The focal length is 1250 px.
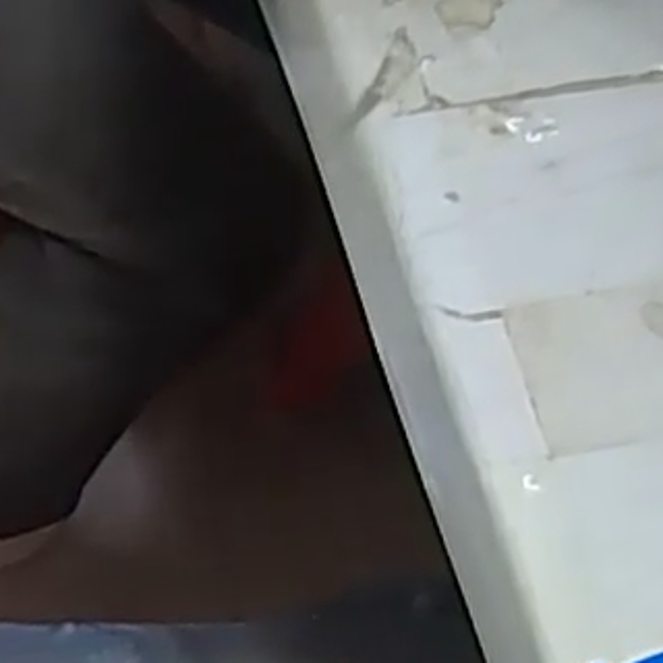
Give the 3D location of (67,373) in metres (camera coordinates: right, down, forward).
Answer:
(-0.162, 0.026, 0.758)

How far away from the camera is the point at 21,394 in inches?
29.89

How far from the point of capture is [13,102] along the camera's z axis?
634 millimetres

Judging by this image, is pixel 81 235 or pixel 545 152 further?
pixel 81 235

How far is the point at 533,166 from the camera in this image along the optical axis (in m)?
0.327

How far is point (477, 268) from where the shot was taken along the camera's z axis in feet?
1.023

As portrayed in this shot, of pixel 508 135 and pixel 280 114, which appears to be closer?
pixel 508 135

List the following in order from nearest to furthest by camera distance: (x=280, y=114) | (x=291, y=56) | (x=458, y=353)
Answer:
(x=458, y=353)
(x=291, y=56)
(x=280, y=114)

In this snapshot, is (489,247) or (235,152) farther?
(235,152)

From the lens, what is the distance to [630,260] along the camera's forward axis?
31.8 centimetres

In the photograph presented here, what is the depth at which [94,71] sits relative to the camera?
64.6cm

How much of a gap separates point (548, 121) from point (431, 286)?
60 millimetres

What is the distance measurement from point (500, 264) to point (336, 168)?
0.049 meters

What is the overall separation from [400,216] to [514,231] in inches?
1.11

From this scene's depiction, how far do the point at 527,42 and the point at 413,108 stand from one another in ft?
0.131

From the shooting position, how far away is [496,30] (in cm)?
34.8

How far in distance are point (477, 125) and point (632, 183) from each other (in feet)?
0.137

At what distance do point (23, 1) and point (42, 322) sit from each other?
0.711ft

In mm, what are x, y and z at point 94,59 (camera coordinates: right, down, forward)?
(-125, -144, 644)

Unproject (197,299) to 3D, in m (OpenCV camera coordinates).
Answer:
(-0.079, -0.019, 0.739)

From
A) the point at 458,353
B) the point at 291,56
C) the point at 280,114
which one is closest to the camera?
the point at 458,353

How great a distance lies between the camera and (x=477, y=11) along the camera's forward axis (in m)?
0.351

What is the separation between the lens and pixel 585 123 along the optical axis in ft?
1.101
